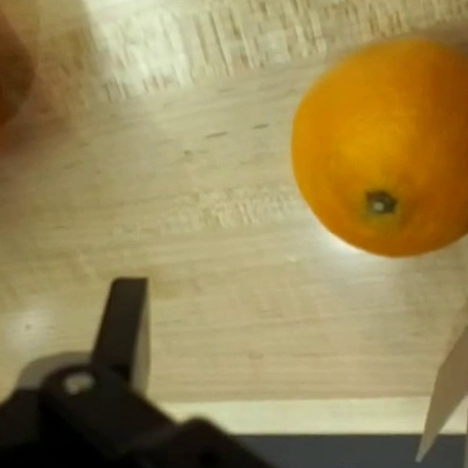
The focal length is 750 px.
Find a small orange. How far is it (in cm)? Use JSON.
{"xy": [395, 147], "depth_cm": 16.9}
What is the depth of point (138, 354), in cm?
13.1
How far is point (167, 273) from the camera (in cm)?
28.5
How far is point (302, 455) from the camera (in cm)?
31.1
